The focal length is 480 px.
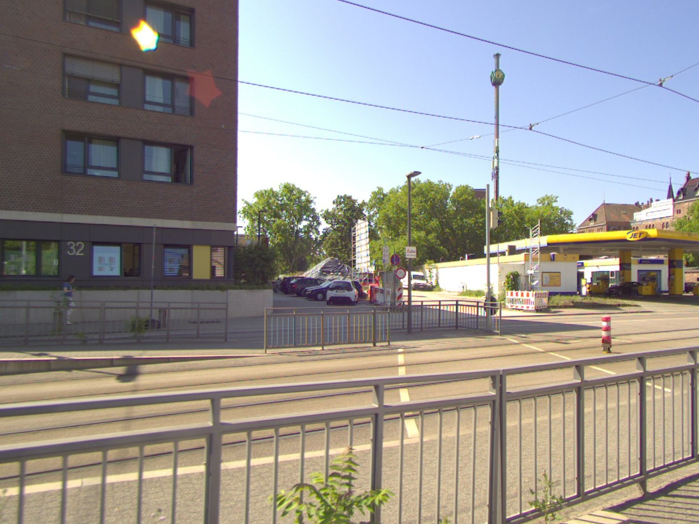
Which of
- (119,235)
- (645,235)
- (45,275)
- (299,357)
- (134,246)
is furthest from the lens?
(645,235)

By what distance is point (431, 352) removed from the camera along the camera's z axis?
10319 millimetres

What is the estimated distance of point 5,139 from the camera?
18.2m

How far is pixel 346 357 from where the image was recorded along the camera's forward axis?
9720 mm

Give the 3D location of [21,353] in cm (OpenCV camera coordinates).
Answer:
(-577, 156, 855)

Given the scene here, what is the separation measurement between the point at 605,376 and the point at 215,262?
56.8 ft

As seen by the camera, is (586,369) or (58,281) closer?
(586,369)

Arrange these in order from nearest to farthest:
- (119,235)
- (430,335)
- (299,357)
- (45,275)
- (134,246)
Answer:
(299,357)
(430,335)
(45,275)
(119,235)
(134,246)

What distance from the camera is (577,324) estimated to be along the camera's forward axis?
16.6m

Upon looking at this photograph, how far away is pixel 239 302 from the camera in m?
21.1

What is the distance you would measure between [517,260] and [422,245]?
27.4 metres

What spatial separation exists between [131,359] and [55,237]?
12.5 m

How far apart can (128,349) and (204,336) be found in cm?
358

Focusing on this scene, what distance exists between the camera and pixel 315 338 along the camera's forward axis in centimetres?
1240

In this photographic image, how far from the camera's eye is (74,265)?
19272 mm

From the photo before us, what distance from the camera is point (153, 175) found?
2106 cm

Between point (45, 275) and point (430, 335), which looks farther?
point (45, 275)

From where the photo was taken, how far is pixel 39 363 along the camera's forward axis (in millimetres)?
8570

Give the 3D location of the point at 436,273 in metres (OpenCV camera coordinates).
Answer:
(11.22, 1.43, 61.94)

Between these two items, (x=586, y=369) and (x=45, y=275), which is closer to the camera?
(x=586, y=369)

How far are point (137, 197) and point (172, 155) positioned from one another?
5.20 meters

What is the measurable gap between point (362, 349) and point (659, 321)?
13.0m

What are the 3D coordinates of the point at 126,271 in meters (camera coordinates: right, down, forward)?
(-10.16, 0.42, 22.13)
